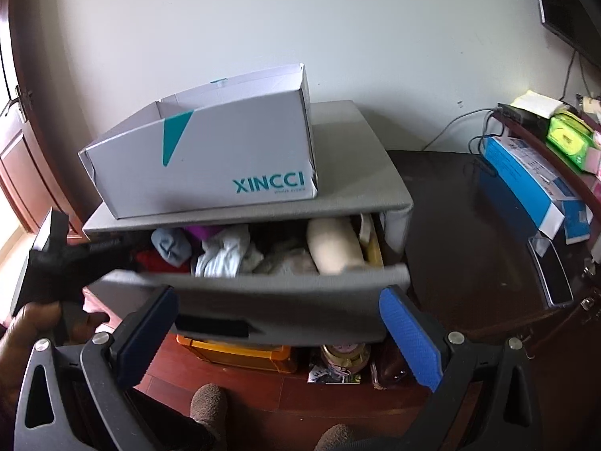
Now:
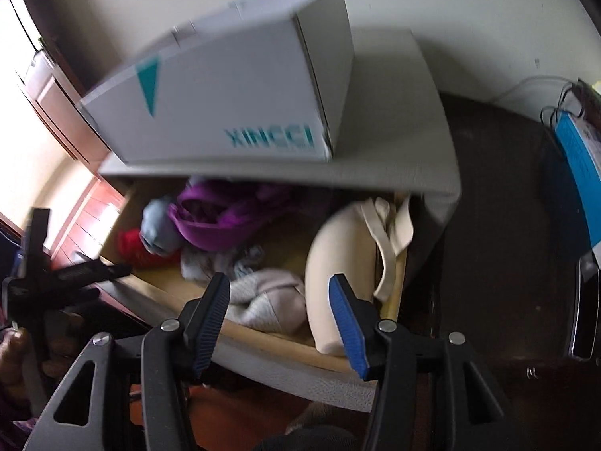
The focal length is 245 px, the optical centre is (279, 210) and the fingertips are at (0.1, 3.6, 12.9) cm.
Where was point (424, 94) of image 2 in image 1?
[372, 146]
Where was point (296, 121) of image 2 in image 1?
[293, 168]
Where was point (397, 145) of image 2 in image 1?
[358, 182]
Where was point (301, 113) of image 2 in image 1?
[297, 162]
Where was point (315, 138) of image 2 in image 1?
[305, 180]
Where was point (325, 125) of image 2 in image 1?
[314, 170]
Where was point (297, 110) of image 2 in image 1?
[293, 159]
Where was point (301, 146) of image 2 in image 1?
[294, 187]
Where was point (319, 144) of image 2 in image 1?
[308, 184]
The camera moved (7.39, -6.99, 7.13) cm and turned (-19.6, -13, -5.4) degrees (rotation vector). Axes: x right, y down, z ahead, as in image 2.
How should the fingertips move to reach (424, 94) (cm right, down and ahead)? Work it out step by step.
Same point in image 1: (372, 146)
Lens distortion: too large to triangulate
Estimated depth ≈ 19.3 cm
Right of the camera ≈ 14.5 cm
Down from the camera ≈ -11.7 cm
From the fingertips = (right, down, depth) - fingertips = (14.5, -11.7, 19.3) - (0.1, 3.6, 12.9) = (14.4, -15.3, 6.4) cm
Between the fingers? no
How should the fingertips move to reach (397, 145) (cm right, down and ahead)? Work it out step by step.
Same point in image 1: (358, 182)
Lens distortion: too large to triangulate
Estimated depth ≈ 16.6 cm
Right of the camera ≈ 9.0 cm
Down from the camera ≈ -5.0 cm
From the fingertips = (right, down, depth) - fingertips = (9.0, -5.0, 16.6) - (0.1, 3.6, 12.9) = (8.9, -8.6, 3.7) cm
Between the fingers? no
